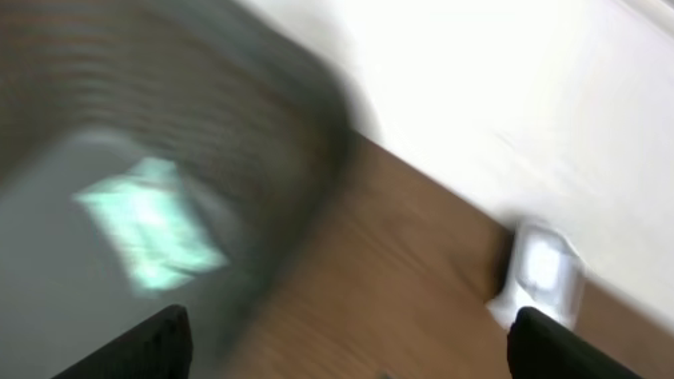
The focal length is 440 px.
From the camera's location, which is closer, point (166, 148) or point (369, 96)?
point (166, 148)

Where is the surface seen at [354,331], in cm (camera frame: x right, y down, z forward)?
(2.2, 17.4, 53.6)

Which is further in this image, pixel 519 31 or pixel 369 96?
pixel 369 96

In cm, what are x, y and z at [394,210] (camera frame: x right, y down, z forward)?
(8.3, 2.9, 62.5)

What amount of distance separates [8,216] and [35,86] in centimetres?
13.1

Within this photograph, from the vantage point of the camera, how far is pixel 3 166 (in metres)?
0.428

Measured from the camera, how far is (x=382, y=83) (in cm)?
55.5

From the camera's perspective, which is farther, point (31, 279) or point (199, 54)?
point (199, 54)

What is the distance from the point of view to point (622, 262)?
0.632 m

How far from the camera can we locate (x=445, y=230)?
641 mm

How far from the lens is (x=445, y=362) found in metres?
0.559

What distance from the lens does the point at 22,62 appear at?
0.397 m

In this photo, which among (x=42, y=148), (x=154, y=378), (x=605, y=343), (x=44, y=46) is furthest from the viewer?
(x=605, y=343)

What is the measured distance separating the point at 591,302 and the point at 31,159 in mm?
789

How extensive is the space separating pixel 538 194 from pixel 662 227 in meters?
0.156

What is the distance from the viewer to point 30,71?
40.6 cm

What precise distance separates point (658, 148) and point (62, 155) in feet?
2.130

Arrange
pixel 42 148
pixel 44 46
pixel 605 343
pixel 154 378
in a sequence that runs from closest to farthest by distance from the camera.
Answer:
1. pixel 154 378
2. pixel 44 46
3. pixel 42 148
4. pixel 605 343

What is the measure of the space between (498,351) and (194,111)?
50.5 centimetres

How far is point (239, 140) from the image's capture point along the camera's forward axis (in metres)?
0.530

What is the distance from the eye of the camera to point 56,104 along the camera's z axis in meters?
0.445

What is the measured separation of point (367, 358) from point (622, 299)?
0.468 m

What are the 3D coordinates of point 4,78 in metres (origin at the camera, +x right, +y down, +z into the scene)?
(-0.300, -0.101, 0.393)
